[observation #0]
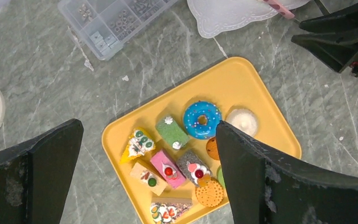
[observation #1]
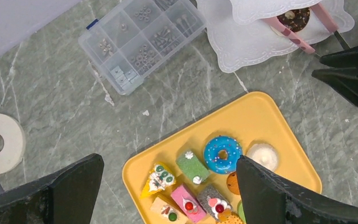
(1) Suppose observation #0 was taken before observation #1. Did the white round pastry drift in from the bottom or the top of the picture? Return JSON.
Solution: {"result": "the top"}
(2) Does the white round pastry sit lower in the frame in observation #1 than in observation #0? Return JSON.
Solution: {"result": "yes"}
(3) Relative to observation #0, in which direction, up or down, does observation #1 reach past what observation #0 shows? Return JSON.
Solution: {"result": "up"}
